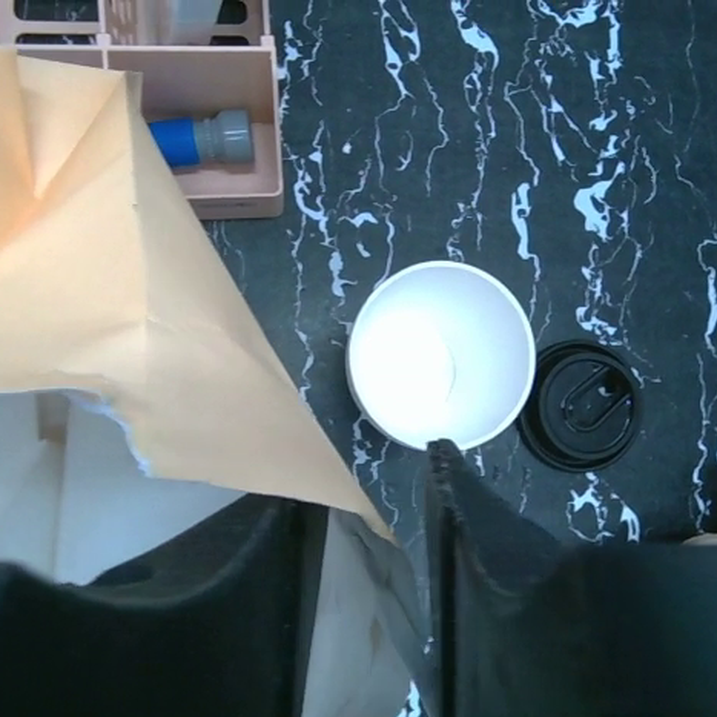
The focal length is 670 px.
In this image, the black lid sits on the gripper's right.
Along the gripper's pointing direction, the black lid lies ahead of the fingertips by 18 cm.
